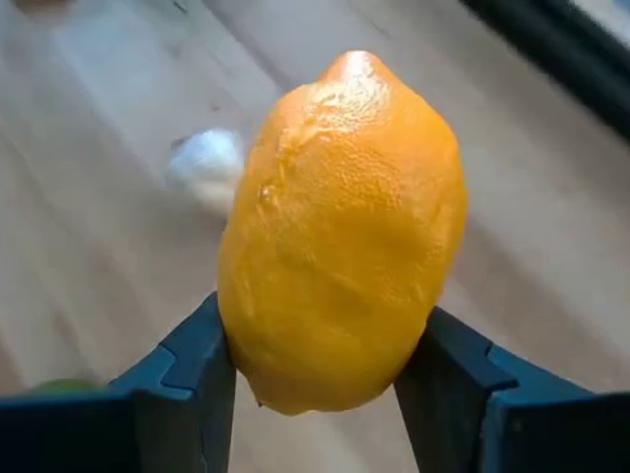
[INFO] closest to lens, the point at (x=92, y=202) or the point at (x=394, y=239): The point at (x=394, y=239).
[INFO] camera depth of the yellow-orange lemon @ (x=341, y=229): 7.4 centimeters.
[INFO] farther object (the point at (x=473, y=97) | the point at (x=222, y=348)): The point at (x=473, y=97).
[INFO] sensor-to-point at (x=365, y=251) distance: 7.5 centimeters.
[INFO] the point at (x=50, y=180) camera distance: 25.0 centimeters.
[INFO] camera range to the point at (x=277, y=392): 8.2 centimeters.
